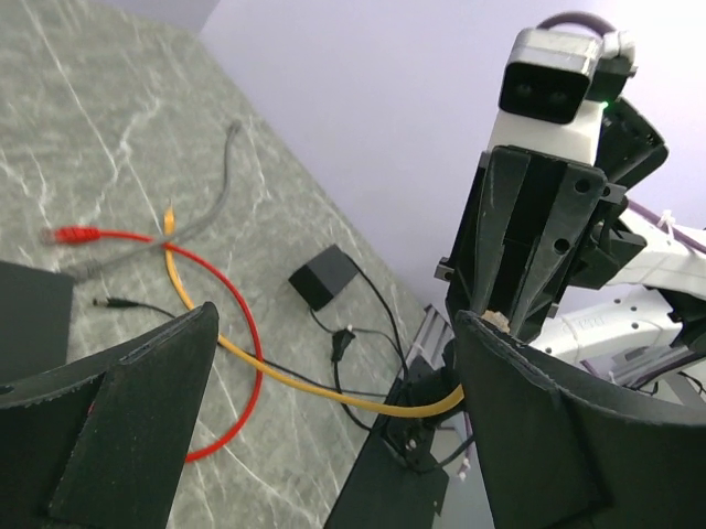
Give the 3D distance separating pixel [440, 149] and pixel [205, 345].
26.8 in

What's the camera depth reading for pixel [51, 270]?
13.3 in

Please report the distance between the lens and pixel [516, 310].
8.4 in

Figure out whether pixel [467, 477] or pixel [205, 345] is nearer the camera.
pixel [205, 345]

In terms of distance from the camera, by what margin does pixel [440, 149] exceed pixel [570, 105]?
20.6 in

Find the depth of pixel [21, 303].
11.1 in

